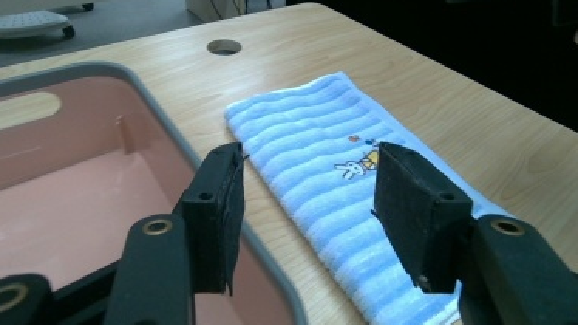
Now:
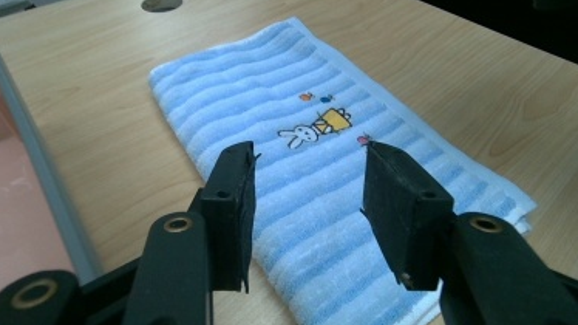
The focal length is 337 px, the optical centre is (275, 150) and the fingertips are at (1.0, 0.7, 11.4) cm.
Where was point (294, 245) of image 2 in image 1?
[356, 252]
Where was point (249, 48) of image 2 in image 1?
[305, 94]
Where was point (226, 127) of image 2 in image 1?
[293, 158]
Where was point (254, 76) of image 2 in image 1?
[310, 118]
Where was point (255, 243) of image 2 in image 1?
[324, 249]
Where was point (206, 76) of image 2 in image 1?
[272, 115]
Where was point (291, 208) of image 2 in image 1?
[350, 224]
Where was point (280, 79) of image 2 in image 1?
[332, 122]
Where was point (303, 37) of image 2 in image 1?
[349, 89]
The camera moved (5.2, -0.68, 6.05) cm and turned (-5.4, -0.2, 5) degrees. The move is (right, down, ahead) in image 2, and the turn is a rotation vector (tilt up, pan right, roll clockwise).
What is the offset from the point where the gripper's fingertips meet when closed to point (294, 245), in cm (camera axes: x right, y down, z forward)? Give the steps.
In image 1: (356, 252)
Lens distortion: small
Corrected for the turn = (356, 252) rotated by (5.4, 0.2, -5) degrees = (362, 211)
Disparity in x = 362 - 294 = 68 px
Pixels from centre = 362 - 275 = 87 px
Depth = (focal length * move right - pixels from centre * move ahead) / disparity = (337 * 5.2 - 87 * 6.05) / 68 = (1752.4 - 526.35) / 68 = 1226.05 / 68 = 18.0 cm
Right of the camera = (x - centre x) * depth / focal length = (294 - 275) * 18.0 / 337 = 1.0 cm
Down from the camera = (y - centre y) * depth / focal length = (245 - 150) * 18.0 / 337 = 5.1 cm
Offset = (right, down, depth) - fingertips = (1.0, 5.1, 18.0) - (1.0, 0.7, 11.4) = (0.0, 4.4, 6.6) cm
Would closing now pinch that exact spot? no
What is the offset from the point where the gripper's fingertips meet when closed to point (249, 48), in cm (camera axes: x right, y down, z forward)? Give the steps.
In image 1: (305, 94)
Lens distortion: small
Corrected for the turn = (305, 94) rotated by (5.4, 0.2, -5) degrees = (300, 58)
Disparity in x = 300 - 249 = 51 px
Pixels from centre = 300 - 275 = 25 px
Depth = (focal length * move right - pixels from centre * move ahead) / disparity = (337 * 5.2 - 25 * 6.05) / 51 = (1752.4 - 151.25) / 51 = 1601.15 / 51 = 31.4 cm
Right of the camera = (x - centre x) * depth / focal length = (249 - 275) * 31.4 / 337 = -2.4 cm
Down from the camera = (y - centre y) * depth / focal length = (48 - 150) * 31.4 / 337 = -9.5 cm
Offset = (right, down, depth) - fingertips = (-2.4, -9.5, 31.4) - (1.0, 0.7, 11.4) = (-3.4, -10.2, 20.0) cm
Would closing now pinch that exact spot? no
